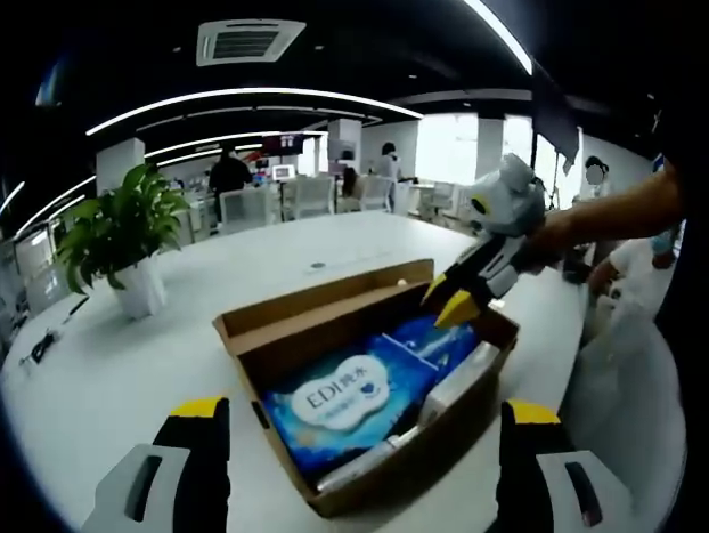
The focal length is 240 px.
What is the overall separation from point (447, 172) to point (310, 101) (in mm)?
3362

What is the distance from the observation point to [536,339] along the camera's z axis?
336mm

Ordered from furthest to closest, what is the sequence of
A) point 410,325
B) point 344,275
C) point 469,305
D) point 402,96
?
1. point 402,96
2. point 344,275
3. point 410,325
4. point 469,305

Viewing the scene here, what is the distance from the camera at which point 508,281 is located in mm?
199

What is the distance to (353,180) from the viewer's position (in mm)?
3230

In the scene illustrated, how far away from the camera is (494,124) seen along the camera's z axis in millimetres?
3502

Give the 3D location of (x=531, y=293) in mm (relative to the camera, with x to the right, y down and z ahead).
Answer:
(457, 60, 497)

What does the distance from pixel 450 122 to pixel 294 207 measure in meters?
3.961

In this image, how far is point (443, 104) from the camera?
4.057 meters

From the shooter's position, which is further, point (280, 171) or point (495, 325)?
point (280, 171)

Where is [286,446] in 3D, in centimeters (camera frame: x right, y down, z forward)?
(-6.4, 15.8, 16.5)

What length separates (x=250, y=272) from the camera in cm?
60.2

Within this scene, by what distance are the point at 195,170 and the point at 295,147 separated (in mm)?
4290

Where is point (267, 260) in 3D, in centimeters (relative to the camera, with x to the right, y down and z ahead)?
(-25.6, -2.0, 67.8)

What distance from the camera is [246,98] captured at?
11.751 feet

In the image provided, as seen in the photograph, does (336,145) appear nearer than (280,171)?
No

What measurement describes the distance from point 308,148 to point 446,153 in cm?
360.2

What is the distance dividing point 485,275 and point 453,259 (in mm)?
506

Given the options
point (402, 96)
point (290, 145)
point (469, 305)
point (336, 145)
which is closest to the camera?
point (469, 305)

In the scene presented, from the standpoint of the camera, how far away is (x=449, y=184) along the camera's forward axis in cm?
414.4

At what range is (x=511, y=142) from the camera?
11.041 ft

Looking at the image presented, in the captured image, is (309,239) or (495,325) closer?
(495,325)

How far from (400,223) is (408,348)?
913 mm
